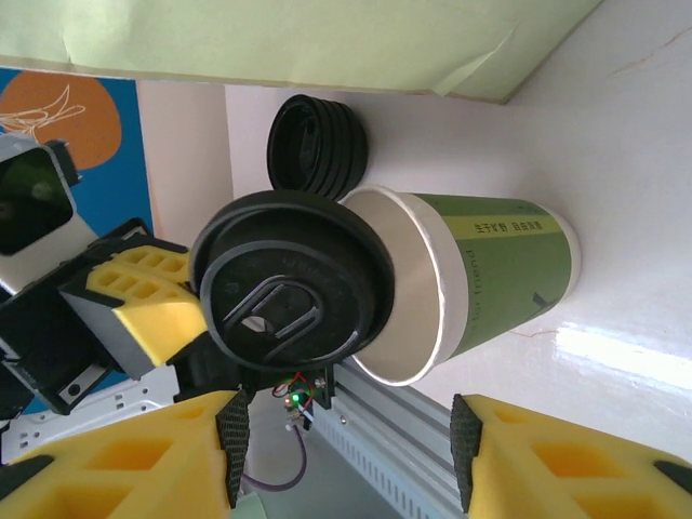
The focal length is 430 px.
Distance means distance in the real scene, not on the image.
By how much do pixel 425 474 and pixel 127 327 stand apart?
28.1cm

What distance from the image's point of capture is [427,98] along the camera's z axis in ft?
0.975

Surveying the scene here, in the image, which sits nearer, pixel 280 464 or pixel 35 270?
pixel 35 270

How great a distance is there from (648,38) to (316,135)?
0.772 ft

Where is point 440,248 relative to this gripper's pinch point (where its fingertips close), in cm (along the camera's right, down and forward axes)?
(3.4, -3.8, 6.1)

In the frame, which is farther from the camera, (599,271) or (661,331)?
(599,271)

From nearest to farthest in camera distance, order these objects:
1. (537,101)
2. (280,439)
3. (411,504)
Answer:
(537,101)
(411,504)
(280,439)

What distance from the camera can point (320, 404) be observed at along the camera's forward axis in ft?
1.672

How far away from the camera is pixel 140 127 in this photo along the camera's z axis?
0.717 meters

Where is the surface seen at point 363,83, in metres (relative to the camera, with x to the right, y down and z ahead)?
(0.009, -0.078, 0.188)

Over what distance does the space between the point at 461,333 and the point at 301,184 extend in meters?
0.253

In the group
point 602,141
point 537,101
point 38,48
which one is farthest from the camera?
point 537,101

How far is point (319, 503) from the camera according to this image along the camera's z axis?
0.572 meters

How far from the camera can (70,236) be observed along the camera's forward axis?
0.221 m

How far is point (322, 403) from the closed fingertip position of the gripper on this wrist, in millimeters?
433

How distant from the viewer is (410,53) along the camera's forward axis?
0.177 m

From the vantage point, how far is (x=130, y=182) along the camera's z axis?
2.356ft

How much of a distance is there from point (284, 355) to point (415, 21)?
14.4 cm

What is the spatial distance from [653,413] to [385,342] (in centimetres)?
12.8

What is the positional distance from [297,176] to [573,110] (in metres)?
0.236

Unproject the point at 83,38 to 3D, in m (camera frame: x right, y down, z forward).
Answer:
(-0.082, -0.070, 0.132)

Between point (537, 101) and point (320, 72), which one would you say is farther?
point (537, 101)

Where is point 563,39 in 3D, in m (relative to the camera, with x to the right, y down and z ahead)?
(0.108, -0.108, 0.207)

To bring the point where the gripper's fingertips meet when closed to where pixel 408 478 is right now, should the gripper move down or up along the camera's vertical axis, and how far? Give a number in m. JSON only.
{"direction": "down", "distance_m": 0.163}

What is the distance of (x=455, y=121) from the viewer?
0.912 feet

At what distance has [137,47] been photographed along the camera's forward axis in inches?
5.50

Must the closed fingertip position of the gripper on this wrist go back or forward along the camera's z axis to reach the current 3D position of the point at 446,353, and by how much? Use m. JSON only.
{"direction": "forward", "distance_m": 0.069}
